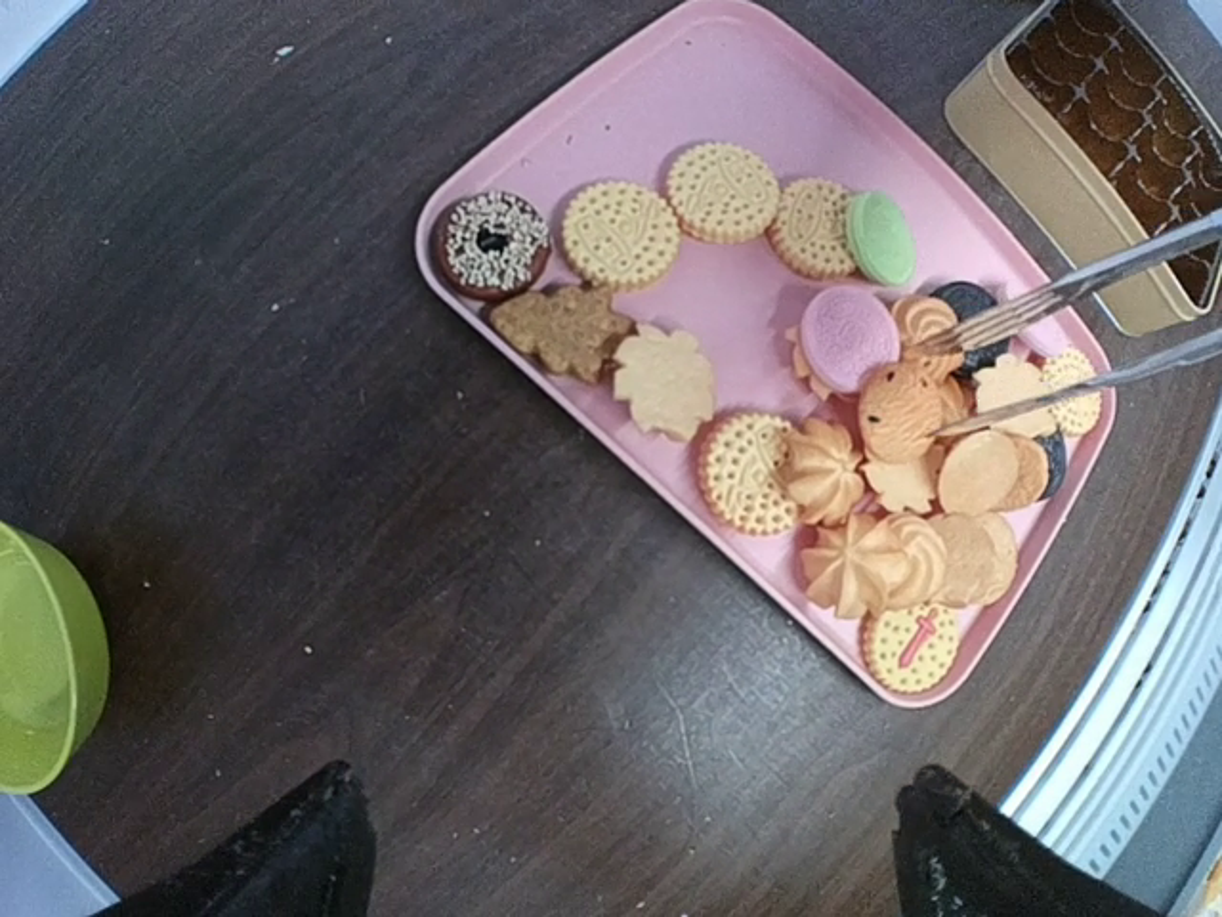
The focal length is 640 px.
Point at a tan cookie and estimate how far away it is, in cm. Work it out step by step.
Position in the image: (566, 325)
Edge pixels: (524, 294), (612, 354)
Span in the image = √((612 - 524)² + (354 - 294)²) = 107 px
True span ≈ 4.1 cm
Distance = focal length · true span / span in the image = 640 · 4.1 / 107 = 24.5 cm
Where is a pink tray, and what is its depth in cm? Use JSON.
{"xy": [718, 71], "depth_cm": 26.6}
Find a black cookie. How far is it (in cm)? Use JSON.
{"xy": [965, 297], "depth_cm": 26.1}
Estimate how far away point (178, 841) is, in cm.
21.1
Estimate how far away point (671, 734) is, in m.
0.25
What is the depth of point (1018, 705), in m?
0.27
